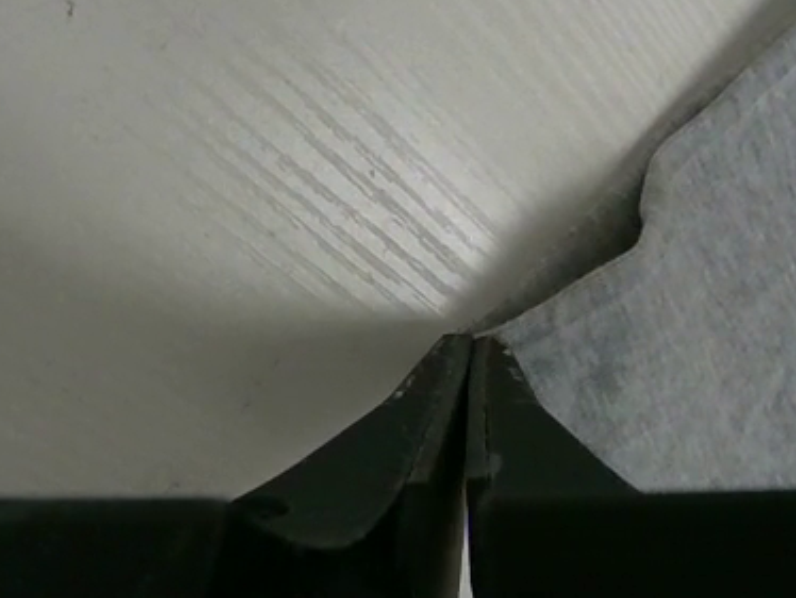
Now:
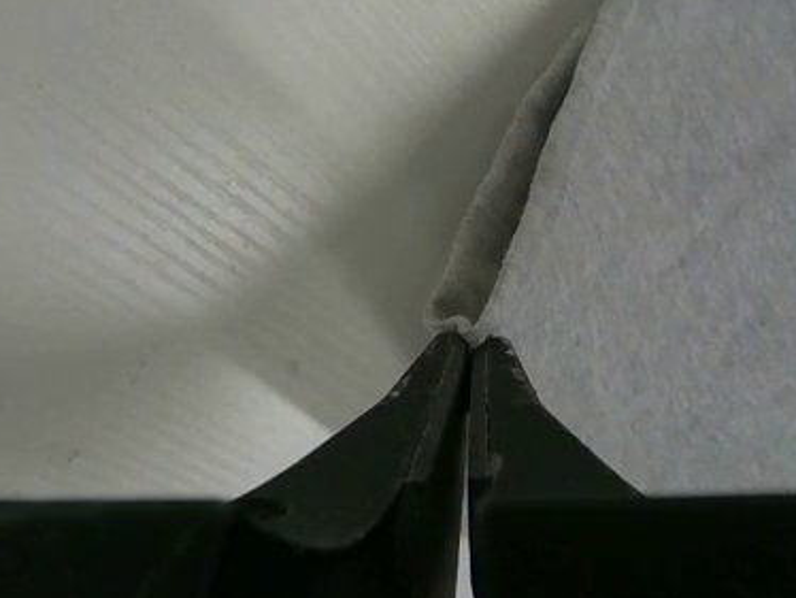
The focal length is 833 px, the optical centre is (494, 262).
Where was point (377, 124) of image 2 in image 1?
[552, 111]
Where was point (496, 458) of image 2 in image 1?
on the gripper
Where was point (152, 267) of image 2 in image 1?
[276, 271]
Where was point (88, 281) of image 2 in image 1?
[202, 285]
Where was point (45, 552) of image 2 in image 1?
on the gripper
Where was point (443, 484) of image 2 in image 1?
on the gripper
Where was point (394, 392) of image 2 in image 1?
on the gripper
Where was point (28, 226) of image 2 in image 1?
[137, 216]
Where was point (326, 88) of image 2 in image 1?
[496, 63]
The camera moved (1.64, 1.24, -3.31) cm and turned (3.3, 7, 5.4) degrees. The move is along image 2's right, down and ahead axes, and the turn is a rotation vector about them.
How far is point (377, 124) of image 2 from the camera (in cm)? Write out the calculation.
Same point in image 1: (552, 111)
Lens distortion: small
With the camera's turn undone = (552, 111) rotated by (-3.3, -7, -5.4) degrees = (438, 160)
Disparity in x = 438 − 377 = 61 px
Pixels from centre = 438 − 494 = -56 px
Depth = (focal length × move right − pixels from centre × move ahead) ÷ disparity = (833 × 1.64 − (-56) × (-3.31)) ÷ 61 = (1366.12 − 185.36) ÷ 61 = 1180.76 ÷ 61 = 19.4 cm
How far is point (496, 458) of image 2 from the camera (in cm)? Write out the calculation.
Same point in image 1: it moves with the camera, so can't triangulate
Depth ≈ 8.8 cm
